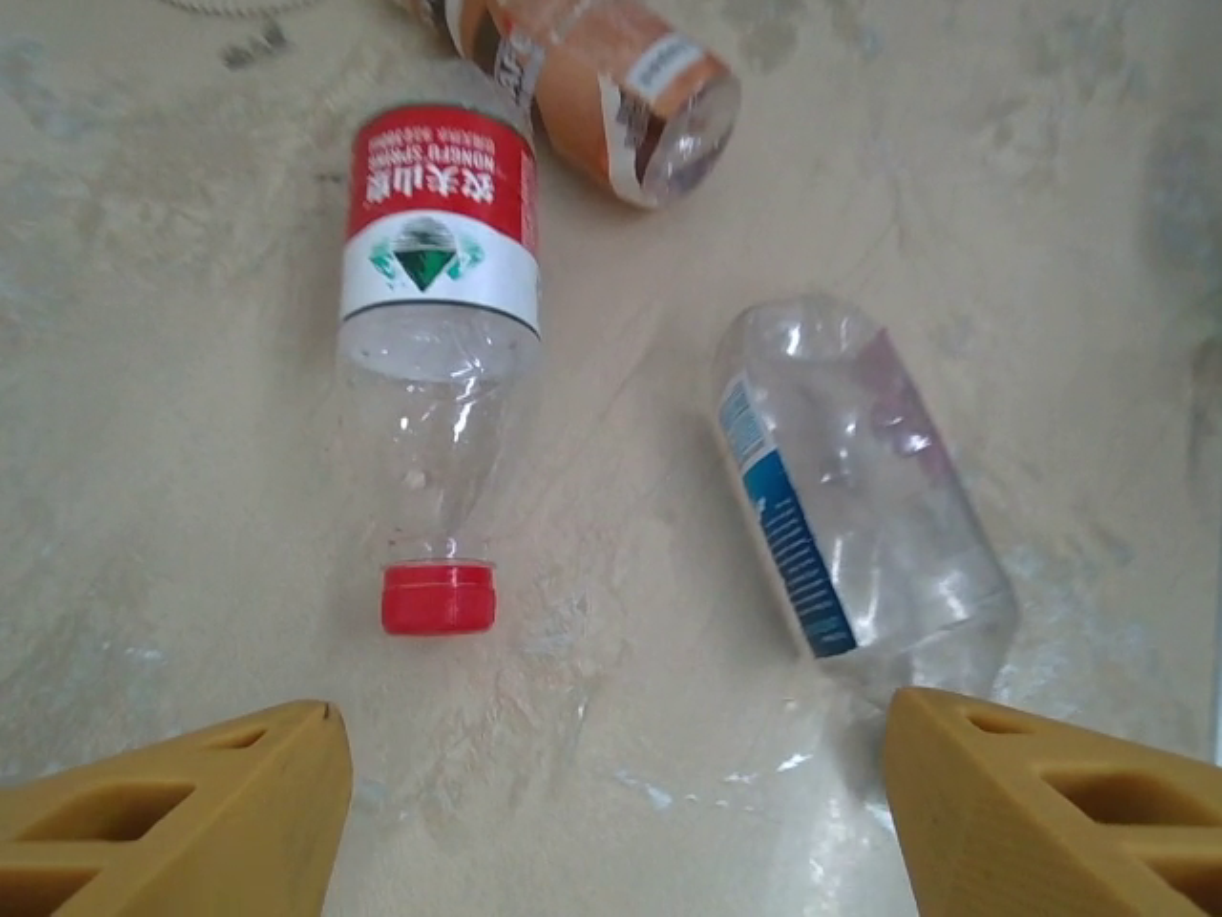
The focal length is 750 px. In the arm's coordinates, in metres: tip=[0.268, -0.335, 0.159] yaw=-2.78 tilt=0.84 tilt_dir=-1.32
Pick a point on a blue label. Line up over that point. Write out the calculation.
Blue label: pixel (795, 545)
Where the gripper would land: (551, 741)
Gap right in the image ≈ 0.070 m
Gap up in the image ≈ 0.056 m
Image right, in the arm's axes = (cos(yaw), sin(yaw)) = (cos(-2.78), sin(-2.78)) = (-0.935, -0.354)
Image up, in the arm's axes = (-sin(yaw), cos(yaw)) = (0.354, -0.935)
Move = gap right · image right + gap up · image up = 0.070 · (-0.935, -0.354) + 0.056 · (0.354, -0.935) = (-0.046, -0.077) m
Goal = tip + move = (0.268, -0.335) + (-0.046, -0.077) = (0.222, -0.412) m
Distance to move = √((-0.046)² + (-0.077)²) = 0.090 m
Lined up already (within 0.02 m)? 0.090 ≥ 0.02, so no
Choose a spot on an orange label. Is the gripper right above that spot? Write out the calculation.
Orange label: pixel (594, 79)
Where the gripper would land: (551, 741)
Gap right in the image ≈ 0.005 m
Gap up in the image ≈ 0.209 m
Image right, in the arm's axes = (cos(yaw), sin(yaw)) = (cos(-2.78), sin(-2.78)) = (-0.935, -0.354)
Image up, in the arm's axes = (-sin(yaw), cos(yaw)) = (0.354, -0.935)
Move = gap right · image right + gap up · image up = 0.005 · (-0.935, -0.354) + 0.209 · (0.354, -0.935) = (0.069, -0.197) m
Goal = tip + move = (0.268, -0.335) + (0.069, -0.197) = (0.337, -0.532) m
Distance to move = √(0.069² + (-0.197)²) = 0.209 m
Lined up (within 0.02 m)? 0.209 ≥ 0.02, so no
